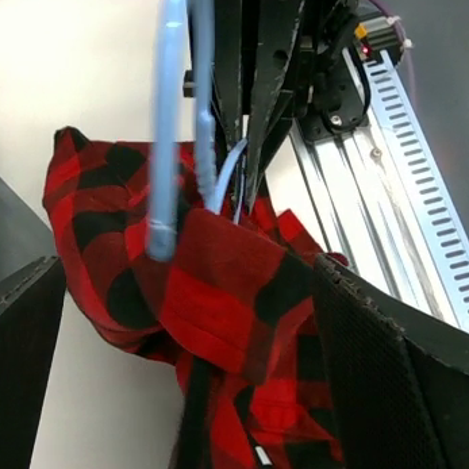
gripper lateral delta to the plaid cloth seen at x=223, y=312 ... 12 mm right
